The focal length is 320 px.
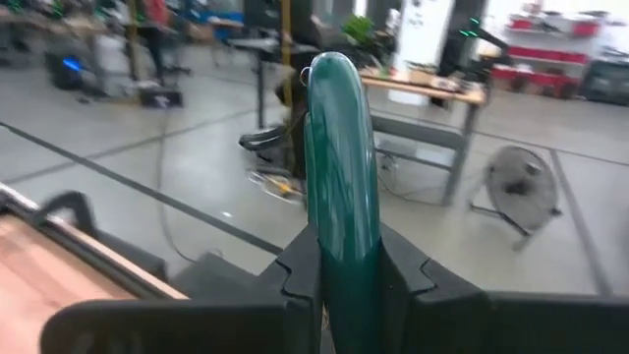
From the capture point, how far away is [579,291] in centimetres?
174.5

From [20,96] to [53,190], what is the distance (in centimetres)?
286.8

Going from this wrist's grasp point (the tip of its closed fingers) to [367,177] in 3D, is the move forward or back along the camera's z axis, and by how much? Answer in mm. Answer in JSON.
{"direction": "back", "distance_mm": 23}

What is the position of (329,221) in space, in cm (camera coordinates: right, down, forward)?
(0.5, 1.1, 8.6)

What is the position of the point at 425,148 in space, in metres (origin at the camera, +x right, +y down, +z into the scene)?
(0.995, -0.265, 2.787)

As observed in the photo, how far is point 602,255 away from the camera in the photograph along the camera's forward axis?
2.058 m

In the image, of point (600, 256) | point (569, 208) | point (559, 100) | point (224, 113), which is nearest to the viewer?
point (600, 256)

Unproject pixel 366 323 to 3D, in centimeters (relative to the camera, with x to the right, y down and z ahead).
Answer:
(1.4, 3.8, 8.3)

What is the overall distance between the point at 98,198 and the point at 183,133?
135.1 cm

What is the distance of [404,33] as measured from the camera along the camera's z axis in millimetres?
4665

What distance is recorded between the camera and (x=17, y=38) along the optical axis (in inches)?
203.72

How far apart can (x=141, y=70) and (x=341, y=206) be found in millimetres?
5231

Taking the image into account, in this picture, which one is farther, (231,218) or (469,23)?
(469,23)

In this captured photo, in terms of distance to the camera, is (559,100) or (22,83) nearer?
(22,83)

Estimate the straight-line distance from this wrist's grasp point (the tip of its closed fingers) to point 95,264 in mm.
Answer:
526

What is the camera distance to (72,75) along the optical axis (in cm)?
438.3

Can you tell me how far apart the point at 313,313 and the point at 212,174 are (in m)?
2.720

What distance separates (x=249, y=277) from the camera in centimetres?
72.6

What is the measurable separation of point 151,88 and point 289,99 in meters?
2.718

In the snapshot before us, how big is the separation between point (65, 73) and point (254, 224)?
4.219 meters

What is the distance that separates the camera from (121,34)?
4.061 m

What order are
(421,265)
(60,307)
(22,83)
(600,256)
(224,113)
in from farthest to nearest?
(22,83)
(224,113)
(600,256)
(60,307)
(421,265)

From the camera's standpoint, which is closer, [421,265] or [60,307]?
[421,265]

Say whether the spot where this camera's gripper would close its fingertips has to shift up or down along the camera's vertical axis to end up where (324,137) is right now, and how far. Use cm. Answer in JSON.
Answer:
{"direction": "up", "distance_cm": 3.0}

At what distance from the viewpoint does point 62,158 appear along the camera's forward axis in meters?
2.681

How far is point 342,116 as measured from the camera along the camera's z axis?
0.089 meters

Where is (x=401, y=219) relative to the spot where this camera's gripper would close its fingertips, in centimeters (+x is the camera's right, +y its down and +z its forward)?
(62.7, 27.0, 214.9)
